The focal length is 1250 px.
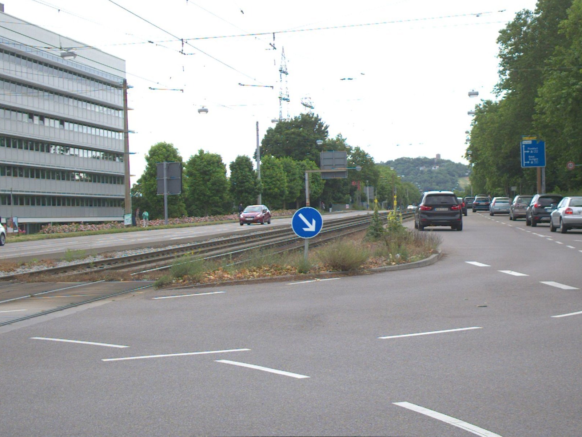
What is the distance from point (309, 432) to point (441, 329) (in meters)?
6.15

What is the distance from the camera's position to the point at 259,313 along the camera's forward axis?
53.6 feet

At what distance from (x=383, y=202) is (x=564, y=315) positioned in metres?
26.5

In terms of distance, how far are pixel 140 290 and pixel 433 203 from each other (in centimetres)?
2990

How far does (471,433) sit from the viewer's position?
7899 millimetres

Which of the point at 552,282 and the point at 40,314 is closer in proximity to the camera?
the point at 40,314

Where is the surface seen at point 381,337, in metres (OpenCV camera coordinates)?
(0.97, 1.26, 13.36)

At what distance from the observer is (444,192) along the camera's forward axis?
49619 millimetres

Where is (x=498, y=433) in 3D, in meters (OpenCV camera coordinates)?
(1.33, 1.37, 8.01)

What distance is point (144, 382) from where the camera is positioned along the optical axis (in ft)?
34.1

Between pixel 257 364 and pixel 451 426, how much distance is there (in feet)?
11.1

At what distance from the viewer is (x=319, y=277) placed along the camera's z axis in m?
22.5

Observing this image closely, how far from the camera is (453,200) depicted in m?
49.3

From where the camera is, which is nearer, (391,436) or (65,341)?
(391,436)

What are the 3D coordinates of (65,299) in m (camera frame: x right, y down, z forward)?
(-3.44, 1.23, 19.09)

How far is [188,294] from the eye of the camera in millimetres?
19629

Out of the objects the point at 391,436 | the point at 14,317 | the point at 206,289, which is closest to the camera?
the point at 391,436

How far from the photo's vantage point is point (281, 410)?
8.99 metres

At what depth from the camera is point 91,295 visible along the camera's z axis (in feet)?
65.5

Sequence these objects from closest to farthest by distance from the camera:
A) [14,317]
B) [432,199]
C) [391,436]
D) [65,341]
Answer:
[391,436] < [65,341] < [14,317] < [432,199]

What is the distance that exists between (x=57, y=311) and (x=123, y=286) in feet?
16.1

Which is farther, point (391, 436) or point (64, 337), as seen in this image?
point (64, 337)

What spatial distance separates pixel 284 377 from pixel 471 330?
4.07 m
